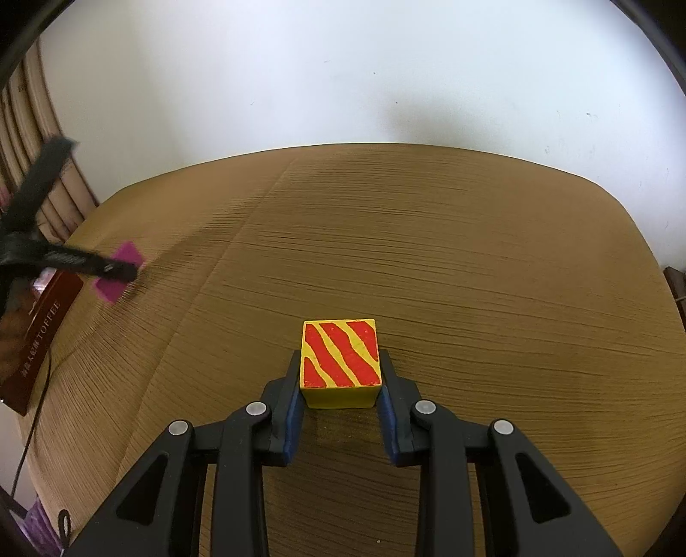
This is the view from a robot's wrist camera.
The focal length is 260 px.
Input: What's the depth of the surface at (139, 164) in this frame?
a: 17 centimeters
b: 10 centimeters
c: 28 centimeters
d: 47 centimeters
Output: d
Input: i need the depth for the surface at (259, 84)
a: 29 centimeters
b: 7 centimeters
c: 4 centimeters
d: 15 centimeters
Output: a
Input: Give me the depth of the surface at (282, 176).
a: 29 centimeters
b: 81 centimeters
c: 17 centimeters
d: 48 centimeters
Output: a
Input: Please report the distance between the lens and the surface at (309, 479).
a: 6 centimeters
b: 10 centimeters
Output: b
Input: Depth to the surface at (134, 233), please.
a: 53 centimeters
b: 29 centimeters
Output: b
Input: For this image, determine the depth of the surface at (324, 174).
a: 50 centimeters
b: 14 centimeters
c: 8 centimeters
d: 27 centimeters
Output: d
